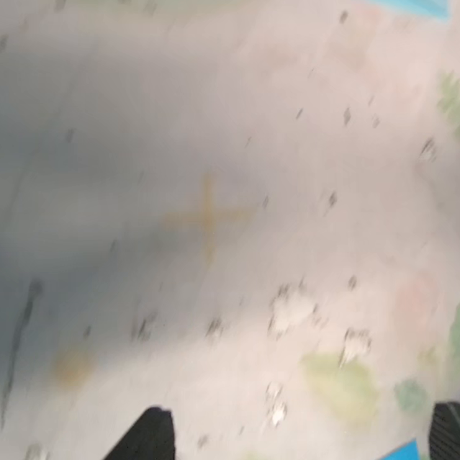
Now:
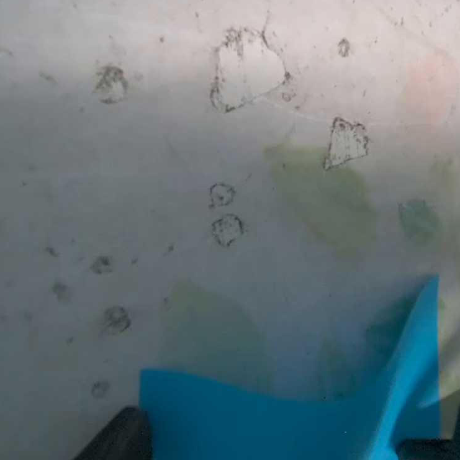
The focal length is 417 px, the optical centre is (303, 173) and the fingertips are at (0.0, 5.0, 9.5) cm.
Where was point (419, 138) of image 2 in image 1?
[408, 335]
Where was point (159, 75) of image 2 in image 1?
[239, 320]
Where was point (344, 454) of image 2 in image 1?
out of view
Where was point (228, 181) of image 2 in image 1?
[278, 381]
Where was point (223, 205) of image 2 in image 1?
[275, 397]
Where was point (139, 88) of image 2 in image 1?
[228, 330]
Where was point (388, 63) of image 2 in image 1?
[383, 288]
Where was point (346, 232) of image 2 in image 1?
[356, 409]
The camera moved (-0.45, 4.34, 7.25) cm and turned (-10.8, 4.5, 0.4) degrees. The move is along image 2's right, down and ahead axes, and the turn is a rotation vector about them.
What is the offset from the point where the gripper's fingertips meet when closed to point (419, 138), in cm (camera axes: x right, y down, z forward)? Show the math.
Match in image 1: (408, 335)
Lens distortion: small, but non-square pixels can throw off triangulation
Estimated depth: about 13.7 cm
Right of the camera = (x - centre x) * depth / focal length = (419 - 303) * 13.7 / 417 = 3.8 cm
Down from the camera = (y - centre y) * depth / focal length = (138 - 173) * 13.7 / 417 = -1.1 cm
From the fingertips = (right, down, depth) - fingertips = (3.8, -1.1, 13.7) - (0.0, 5.0, 9.5) = (3.8, -6.1, 4.2) cm
Between the fingers? no
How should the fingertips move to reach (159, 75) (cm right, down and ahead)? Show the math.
Match in image 1: (239, 320)
Lens distortion: small, but non-square pixels can throw off triangulation
Estimated depth: about 9.4 cm
Right of the camera = (x - centre x) * depth / focal length = (159 - 303) * 9.4 / 417 = -3.2 cm
Down from the camera = (y - centre y) * depth / focal length = (75 - 173) * 9.4 / 417 = -2.2 cm
From the fingertips = (right, down, depth) - fingertips = (-3.2, -2.2, 9.4) - (0.0, 5.0, 9.5) = (-3.2, -7.2, -0.1) cm
Between the fingers? no
